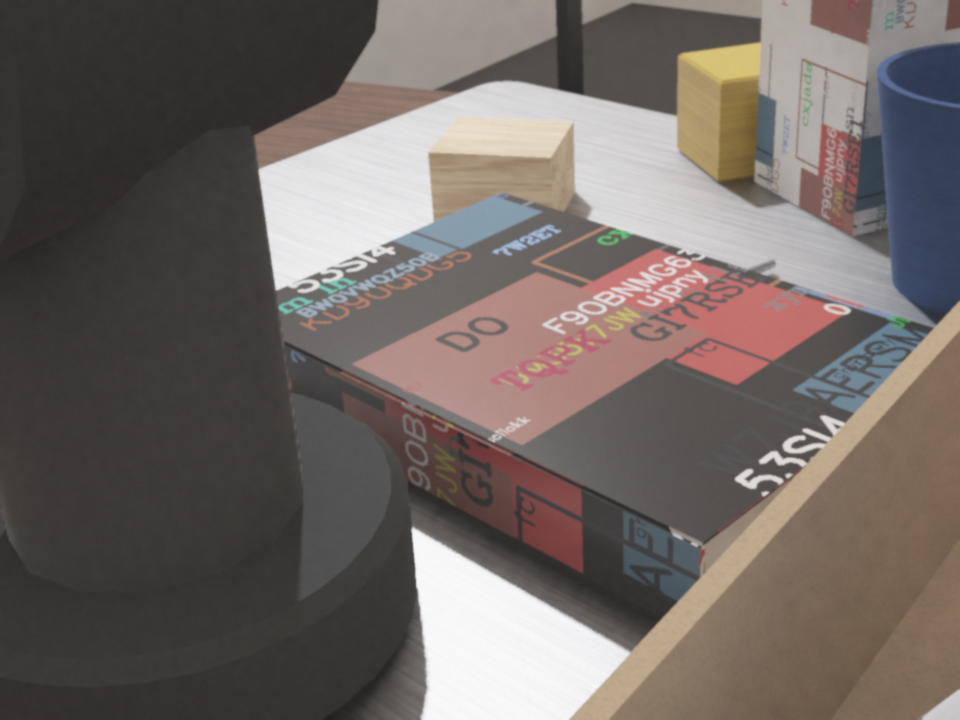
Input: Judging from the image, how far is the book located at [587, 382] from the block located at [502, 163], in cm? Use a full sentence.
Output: In the real scene, the book located at [587, 382] and the block located at [502, 163] are separated by 18.0cm, point to point.
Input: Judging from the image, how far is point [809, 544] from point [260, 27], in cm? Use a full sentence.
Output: In the real scene, point [809, 544] and point [260, 27] are separated by 14.4cm, point to point.
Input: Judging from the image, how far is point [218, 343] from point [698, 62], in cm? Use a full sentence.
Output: In the real scene, point [218, 343] and point [698, 62] are separated by 36.2cm, point to point.
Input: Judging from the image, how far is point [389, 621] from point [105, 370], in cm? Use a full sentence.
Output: In the real scene, point [389, 621] and point [105, 370] are separated by 9.3cm, point to point.
